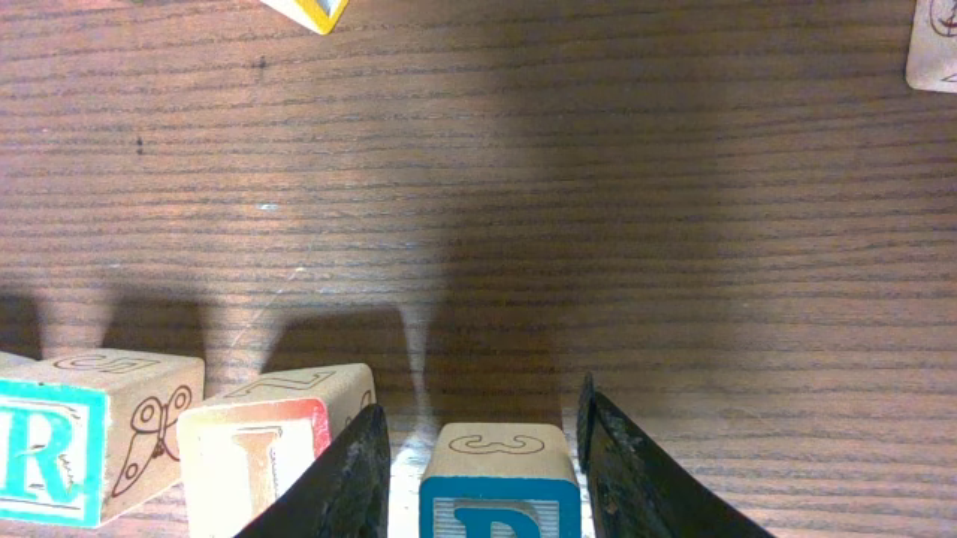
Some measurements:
Suppose the block at (x=500, y=484) gets carried past the cube at (x=260, y=431) to its far side. Would it go left or right across the image?
left
Sliding the block at (x=500, y=484) toward the cube at (x=260, y=431)? Push it left or right, as the camera sees it?
left
